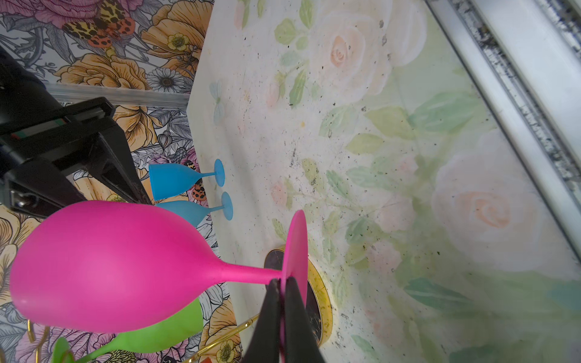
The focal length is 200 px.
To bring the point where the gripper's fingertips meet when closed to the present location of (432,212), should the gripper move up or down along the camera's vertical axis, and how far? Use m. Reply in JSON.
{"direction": "up", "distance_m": 0.019}

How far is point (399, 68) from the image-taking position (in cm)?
19.0

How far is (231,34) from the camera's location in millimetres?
434

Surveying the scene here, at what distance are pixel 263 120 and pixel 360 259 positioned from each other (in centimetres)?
26.7

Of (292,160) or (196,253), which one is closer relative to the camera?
(196,253)

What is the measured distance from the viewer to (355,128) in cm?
23.3

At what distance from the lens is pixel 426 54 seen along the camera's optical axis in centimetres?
17.3

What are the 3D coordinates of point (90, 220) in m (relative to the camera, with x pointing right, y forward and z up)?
(-0.094, 0.100, -0.021)

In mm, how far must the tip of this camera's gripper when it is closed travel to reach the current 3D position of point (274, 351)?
36

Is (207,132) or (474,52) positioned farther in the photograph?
(207,132)

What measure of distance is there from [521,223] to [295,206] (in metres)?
0.244

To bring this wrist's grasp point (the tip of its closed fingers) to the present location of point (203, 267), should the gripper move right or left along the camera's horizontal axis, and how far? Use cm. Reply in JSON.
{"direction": "left", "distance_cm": 4.0}

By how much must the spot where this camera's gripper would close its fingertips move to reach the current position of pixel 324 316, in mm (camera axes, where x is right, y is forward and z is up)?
(59, 195, -137)

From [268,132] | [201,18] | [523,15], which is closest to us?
[523,15]

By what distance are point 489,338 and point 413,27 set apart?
0.247 m

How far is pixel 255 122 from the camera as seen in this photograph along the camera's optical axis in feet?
1.312

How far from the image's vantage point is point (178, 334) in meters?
0.313

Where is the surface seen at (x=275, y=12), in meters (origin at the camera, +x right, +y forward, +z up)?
(-0.012, 0.315, 0.233)

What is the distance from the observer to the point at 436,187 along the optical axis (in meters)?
0.178

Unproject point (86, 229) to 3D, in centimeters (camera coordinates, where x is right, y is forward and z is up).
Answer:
(-9.3, 9.7, -2.4)

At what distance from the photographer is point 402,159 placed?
198 millimetres

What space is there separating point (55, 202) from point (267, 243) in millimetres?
323

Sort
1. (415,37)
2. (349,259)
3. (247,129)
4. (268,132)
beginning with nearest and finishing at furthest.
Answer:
(415,37) < (349,259) < (268,132) < (247,129)

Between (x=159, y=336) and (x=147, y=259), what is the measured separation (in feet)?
0.991

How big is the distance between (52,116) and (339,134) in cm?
26.4

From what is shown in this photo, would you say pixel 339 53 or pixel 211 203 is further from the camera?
pixel 211 203

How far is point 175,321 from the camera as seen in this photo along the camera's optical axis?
312mm
